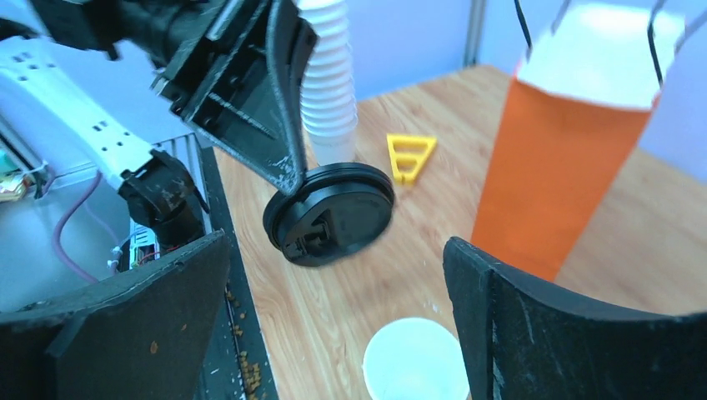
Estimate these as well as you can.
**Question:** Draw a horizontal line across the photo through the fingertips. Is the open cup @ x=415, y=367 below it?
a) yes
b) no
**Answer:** a

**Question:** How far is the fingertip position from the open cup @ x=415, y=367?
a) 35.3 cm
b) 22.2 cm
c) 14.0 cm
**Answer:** b

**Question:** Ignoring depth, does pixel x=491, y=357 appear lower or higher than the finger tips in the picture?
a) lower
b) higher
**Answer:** a

